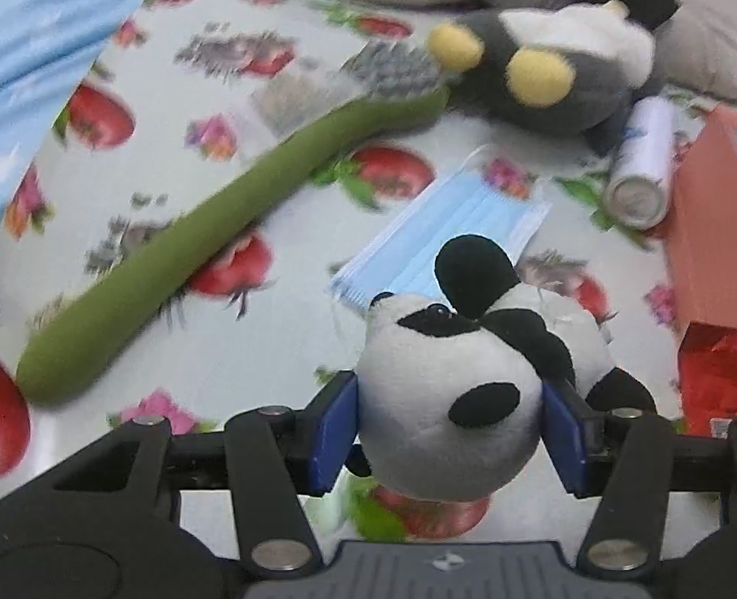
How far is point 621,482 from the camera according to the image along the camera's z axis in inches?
2.95

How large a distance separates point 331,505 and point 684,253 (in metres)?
0.35

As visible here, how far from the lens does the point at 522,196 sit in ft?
1.55

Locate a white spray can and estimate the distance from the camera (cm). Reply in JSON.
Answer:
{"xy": [640, 164], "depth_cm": 46.1}

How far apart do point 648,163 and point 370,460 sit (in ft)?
1.44

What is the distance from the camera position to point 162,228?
1.210 feet

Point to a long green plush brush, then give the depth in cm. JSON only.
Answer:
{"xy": [225, 225], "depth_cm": 35.6}

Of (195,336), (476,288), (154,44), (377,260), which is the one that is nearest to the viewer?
(476,288)

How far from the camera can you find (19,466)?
24.0cm

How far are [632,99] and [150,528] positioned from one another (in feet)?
2.14

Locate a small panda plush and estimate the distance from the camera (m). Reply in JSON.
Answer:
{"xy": [453, 400], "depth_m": 0.129}

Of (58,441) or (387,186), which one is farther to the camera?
(387,186)

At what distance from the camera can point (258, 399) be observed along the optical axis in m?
0.31

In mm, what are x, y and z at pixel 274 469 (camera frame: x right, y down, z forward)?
(-15, 26, 85)

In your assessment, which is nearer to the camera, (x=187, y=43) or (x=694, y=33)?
(x=187, y=43)

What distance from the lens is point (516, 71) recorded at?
44.6 centimetres

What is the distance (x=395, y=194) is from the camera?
0.44 m

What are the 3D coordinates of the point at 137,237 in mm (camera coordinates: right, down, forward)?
(-156, -38, 358)

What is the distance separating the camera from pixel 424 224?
422mm

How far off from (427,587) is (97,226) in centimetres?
35.9

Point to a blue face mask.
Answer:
(453, 233)
